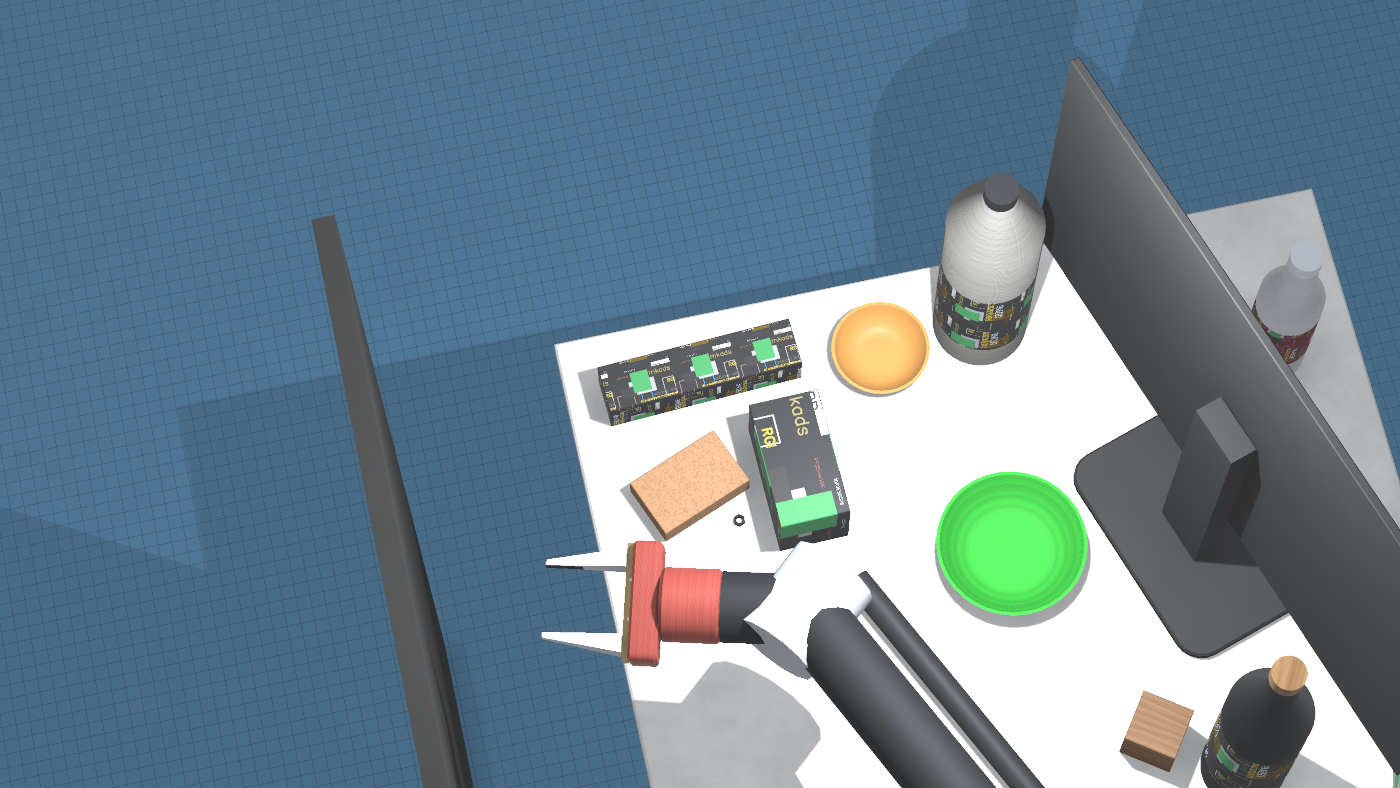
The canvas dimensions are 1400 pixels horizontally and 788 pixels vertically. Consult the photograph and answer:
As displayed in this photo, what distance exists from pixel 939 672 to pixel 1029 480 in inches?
7.94

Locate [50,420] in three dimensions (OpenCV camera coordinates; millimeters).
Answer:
(-771, 31, 4419)

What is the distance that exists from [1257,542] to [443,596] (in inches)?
52.19

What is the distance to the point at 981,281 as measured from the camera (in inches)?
129.19

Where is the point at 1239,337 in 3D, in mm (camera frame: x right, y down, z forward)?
(441, -46, 3041)

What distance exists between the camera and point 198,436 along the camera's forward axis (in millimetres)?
4410

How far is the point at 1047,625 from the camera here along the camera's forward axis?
338.4 centimetres

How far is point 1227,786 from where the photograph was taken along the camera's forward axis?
10.754 ft

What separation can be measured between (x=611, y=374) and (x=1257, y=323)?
2.241 ft

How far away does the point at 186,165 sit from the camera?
178.45 inches

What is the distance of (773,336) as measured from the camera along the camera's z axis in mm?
3440

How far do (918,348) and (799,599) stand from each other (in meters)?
0.424

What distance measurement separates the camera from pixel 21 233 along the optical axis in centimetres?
450.3

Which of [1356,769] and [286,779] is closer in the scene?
[1356,769]

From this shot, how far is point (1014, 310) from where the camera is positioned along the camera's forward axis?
336.0cm

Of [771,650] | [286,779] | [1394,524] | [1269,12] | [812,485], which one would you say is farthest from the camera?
[1269,12]

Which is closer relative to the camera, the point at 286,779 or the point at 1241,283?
the point at 1241,283

